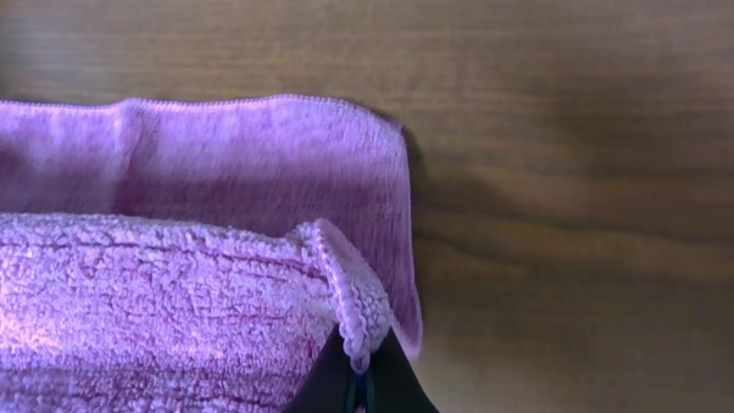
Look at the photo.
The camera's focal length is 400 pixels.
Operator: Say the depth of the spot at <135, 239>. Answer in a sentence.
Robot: The depth of the spot at <135, 239> is 5.1 inches.
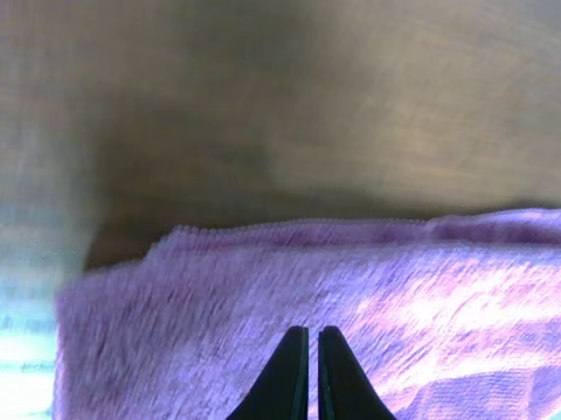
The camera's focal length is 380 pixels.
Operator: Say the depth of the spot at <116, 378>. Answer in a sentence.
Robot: The depth of the spot at <116, 378> is 4.7 inches.
